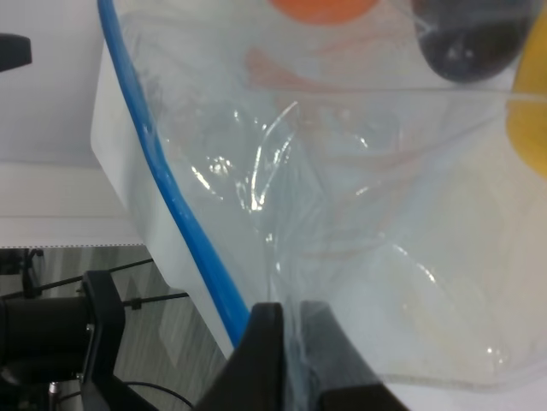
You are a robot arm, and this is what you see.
Query: Find out if the spot at 132,162 is farther than 1 m from the camera
Options: Yes | No
Result: No
Query: Find out if the spot at 482,138 is farther than 0.2 m from the camera
Options: Yes | No
Result: Yes
Query: Find out if the spot at 457,255 is farther than 0.2 m from the camera
Options: Yes | No
Result: Yes
Query: Find out if the spot at 39,227 is farther than 0.9 m from the camera
Options: No | Yes
Result: Yes
Query: Find out if the spot at 112,106 is farther than 2 m from the camera
Options: Yes | No
Result: No
